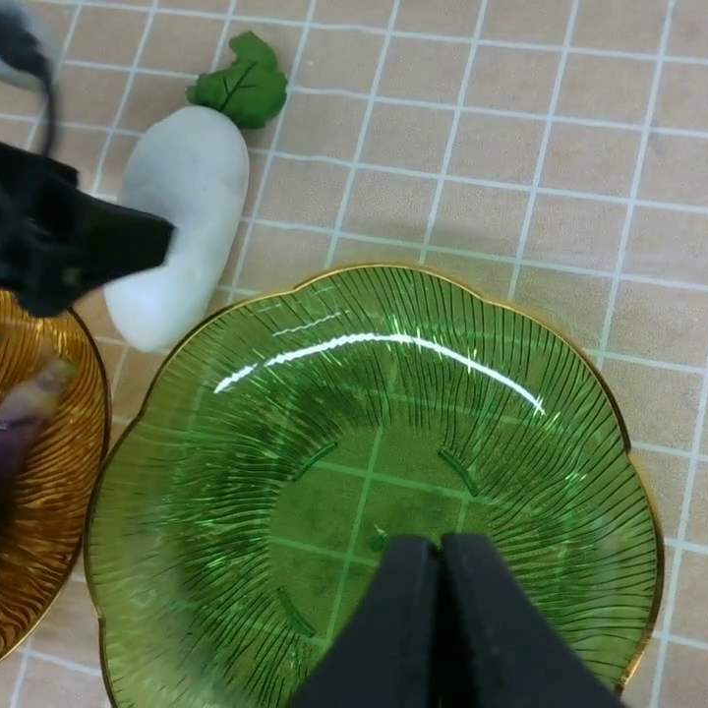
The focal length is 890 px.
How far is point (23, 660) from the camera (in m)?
0.44
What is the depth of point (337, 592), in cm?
41.1
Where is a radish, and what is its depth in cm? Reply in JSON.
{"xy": [186, 175], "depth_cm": 42.6}
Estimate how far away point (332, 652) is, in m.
0.09
